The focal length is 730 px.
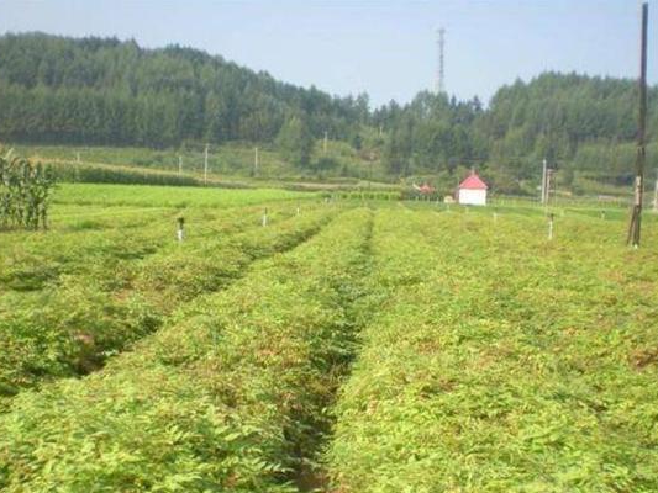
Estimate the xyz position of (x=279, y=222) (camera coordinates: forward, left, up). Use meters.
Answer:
(38.82, 2.61, 1.27)

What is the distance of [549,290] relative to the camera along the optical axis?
16.6 meters

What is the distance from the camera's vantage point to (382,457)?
732 centimetres

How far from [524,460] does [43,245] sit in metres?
17.3

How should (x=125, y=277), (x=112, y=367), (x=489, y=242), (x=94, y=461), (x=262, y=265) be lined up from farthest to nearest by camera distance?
(x=489, y=242), (x=262, y=265), (x=125, y=277), (x=112, y=367), (x=94, y=461)

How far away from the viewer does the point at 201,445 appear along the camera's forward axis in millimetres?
6780

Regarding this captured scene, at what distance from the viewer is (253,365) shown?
32.5ft

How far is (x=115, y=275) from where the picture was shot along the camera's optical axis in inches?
668

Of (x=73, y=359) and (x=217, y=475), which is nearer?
(x=217, y=475)

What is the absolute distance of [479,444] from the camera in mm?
7319

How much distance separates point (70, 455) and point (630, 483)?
4.78m

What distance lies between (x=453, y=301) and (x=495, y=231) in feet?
78.6

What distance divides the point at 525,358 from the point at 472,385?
185 cm

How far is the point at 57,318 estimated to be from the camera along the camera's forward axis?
11.4 m

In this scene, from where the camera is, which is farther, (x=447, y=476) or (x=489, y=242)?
(x=489, y=242)

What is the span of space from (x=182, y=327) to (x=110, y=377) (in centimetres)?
308

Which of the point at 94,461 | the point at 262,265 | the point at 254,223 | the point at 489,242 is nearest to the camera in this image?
the point at 94,461

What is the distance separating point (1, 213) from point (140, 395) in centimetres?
2690

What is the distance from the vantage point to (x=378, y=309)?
49.1 feet

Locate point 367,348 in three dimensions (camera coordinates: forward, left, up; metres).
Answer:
(11.81, -0.62, -1.64)

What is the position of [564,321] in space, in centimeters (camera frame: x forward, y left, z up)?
(1335, -427, -135)

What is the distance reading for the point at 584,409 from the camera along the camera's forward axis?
8.27 m

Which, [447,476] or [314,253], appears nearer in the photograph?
[447,476]
